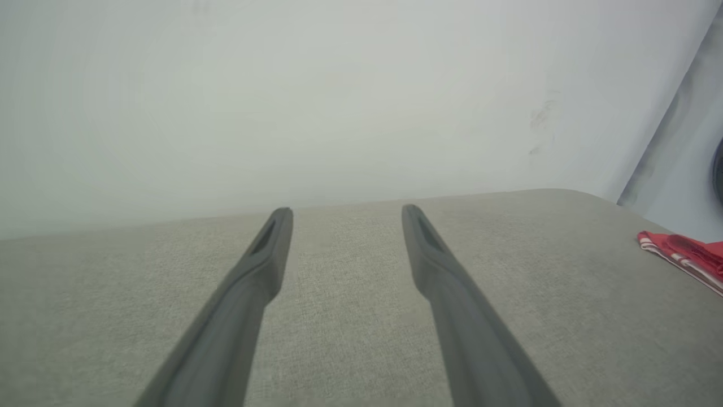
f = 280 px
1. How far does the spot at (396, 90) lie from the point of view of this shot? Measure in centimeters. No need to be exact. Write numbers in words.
fifty-four centimetres
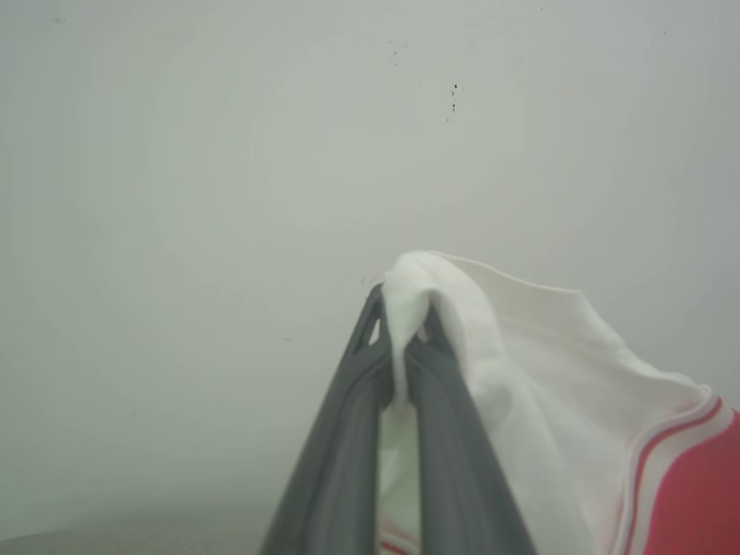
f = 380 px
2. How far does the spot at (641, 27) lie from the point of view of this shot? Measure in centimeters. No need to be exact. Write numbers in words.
fifty-one centimetres
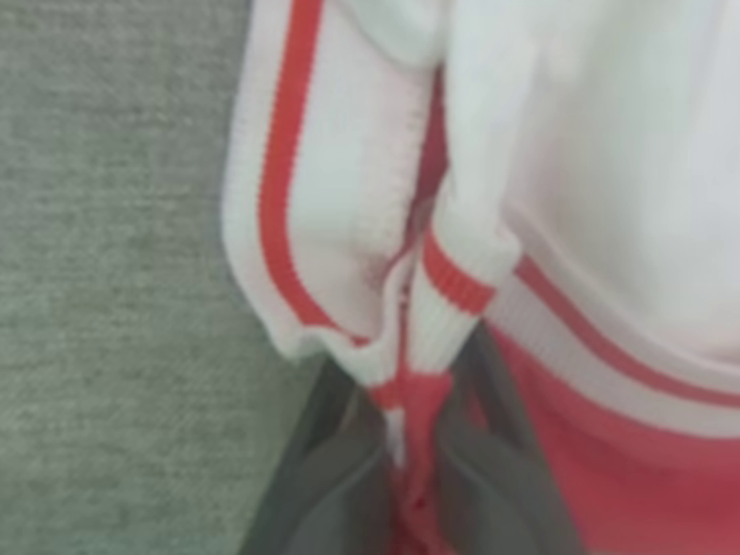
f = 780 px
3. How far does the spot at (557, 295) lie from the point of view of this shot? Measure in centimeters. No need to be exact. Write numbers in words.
ten centimetres
